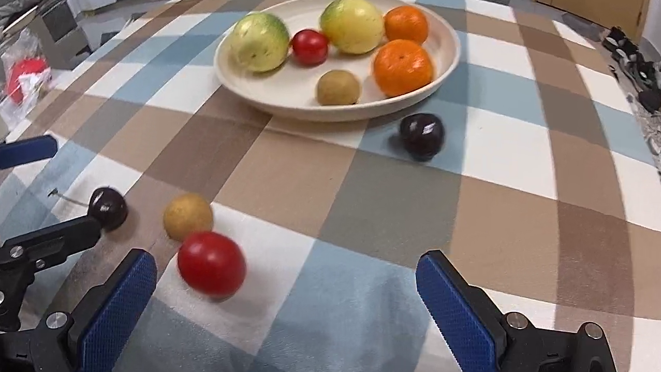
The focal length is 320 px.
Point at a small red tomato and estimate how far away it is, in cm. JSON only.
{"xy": [209, 259], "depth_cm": 12.2}
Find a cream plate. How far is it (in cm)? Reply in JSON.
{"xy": [284, 93], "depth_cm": 23.2}
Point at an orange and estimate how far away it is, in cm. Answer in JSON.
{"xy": [401, 67], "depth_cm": 18.4}
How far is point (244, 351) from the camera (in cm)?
12.0
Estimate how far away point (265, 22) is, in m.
0.221
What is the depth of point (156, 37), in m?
0.384
